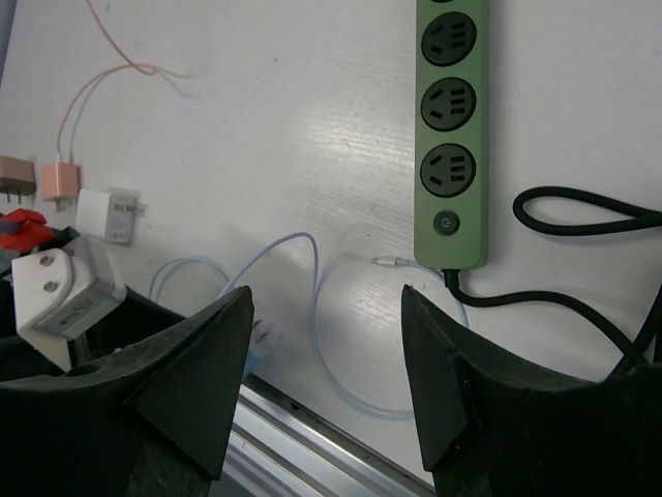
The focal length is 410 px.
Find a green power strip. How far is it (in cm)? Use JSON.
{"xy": [451, 26], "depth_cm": 27.1}
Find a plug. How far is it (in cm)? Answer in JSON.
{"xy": [17, 171], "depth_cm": 53.5}
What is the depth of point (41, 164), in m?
0.548
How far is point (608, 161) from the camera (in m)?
0.254
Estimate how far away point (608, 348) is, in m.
0.251
